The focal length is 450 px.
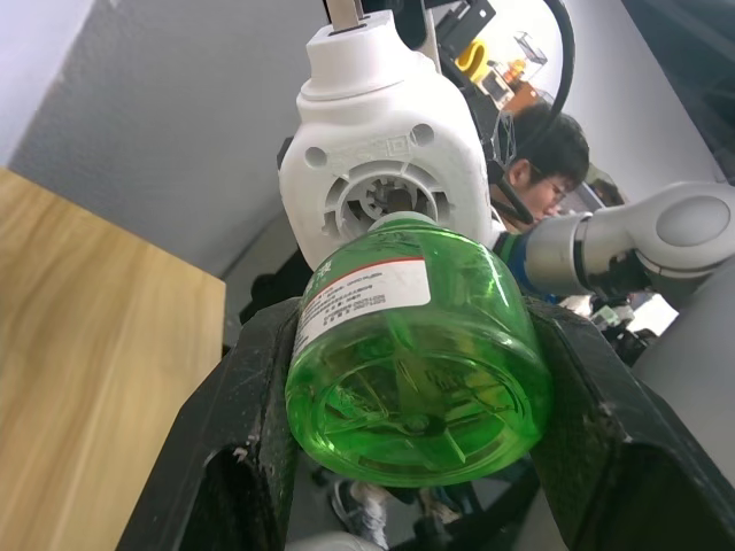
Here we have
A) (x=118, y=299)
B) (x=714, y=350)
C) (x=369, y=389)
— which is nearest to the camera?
(x=369, y=389)

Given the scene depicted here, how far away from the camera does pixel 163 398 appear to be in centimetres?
38.6

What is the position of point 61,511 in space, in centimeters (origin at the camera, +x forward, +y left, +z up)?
(27.2, 18.7, -14.5)

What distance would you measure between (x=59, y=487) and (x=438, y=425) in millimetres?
310

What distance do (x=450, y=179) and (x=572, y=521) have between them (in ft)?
0.255

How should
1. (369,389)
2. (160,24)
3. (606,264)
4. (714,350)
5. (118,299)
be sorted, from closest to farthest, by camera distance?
(369,389) → (714,350) → (606,264) → (118,299) → (160,24)

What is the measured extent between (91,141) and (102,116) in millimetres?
45

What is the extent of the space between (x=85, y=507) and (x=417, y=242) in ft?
1.038

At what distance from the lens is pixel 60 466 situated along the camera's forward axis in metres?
0.290

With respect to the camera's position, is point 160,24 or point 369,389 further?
point 160,24

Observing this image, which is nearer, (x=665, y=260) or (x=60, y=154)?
(x=665, y=260)

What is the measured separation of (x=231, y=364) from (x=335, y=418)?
0.063 feet

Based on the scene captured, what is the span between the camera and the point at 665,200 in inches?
11.10

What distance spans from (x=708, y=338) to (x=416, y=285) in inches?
9.52

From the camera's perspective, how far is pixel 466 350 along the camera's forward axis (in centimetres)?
6.5

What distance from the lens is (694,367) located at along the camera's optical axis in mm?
237

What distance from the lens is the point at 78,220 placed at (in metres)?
0.479

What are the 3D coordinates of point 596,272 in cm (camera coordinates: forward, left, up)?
(30.8, -15.3, 0.0)

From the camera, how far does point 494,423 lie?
75mm

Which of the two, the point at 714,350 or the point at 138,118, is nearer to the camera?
the point at 714,350

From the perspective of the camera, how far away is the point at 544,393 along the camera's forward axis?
0.229 ft

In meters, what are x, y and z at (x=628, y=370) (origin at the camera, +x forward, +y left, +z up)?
(0.064, -0.037, -0.014)

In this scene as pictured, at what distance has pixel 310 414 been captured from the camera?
0.239ft
